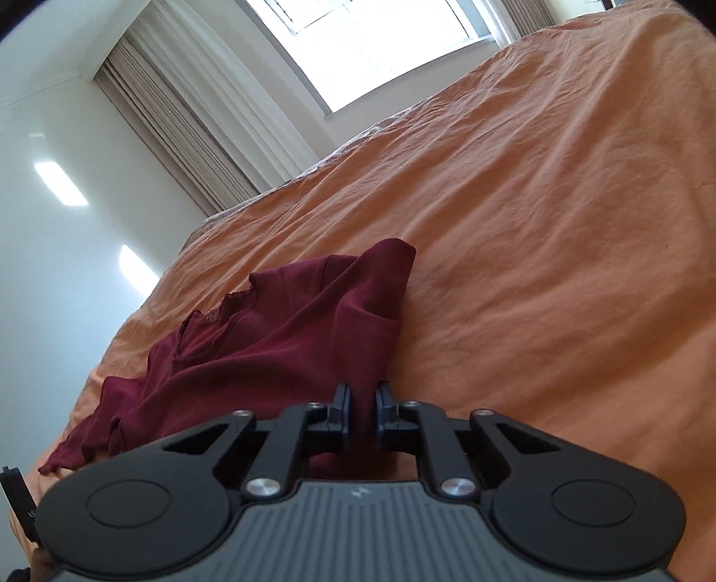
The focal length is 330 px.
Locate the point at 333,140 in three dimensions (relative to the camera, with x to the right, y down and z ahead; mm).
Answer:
(-220, -1315, 2346)

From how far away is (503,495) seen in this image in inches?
2.04

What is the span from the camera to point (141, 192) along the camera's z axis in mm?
2086

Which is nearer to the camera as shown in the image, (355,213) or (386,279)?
(386,279)

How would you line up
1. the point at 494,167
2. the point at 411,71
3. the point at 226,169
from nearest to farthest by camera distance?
1. the point at 494,167
2. the point at 411,71
3. the point at 226,169

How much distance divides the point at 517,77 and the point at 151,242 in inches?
98.12

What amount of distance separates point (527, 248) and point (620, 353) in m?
0.093

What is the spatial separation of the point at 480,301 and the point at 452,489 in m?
0.140

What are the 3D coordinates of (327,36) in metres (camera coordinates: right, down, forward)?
(-0.288, -2.338, 2.116)

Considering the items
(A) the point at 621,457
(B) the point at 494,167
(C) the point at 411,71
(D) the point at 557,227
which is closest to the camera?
(A) the point at 621,457

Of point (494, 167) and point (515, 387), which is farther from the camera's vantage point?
point (494, 167)

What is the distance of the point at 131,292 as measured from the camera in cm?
182.9

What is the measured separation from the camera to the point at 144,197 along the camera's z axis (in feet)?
6.885

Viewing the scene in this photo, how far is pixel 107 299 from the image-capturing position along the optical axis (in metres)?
1.643

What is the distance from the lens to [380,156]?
45.4 centimetres

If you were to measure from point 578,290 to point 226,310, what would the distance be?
1.069 feet

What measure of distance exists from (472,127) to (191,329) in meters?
0.421

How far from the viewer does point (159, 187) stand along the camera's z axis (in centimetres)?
226.7

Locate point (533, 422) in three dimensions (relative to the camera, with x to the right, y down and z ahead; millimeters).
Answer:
(69, 45, 116)

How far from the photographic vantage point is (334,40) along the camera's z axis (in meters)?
2.140

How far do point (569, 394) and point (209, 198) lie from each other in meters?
3.022

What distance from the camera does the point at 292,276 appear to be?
11.63 inches
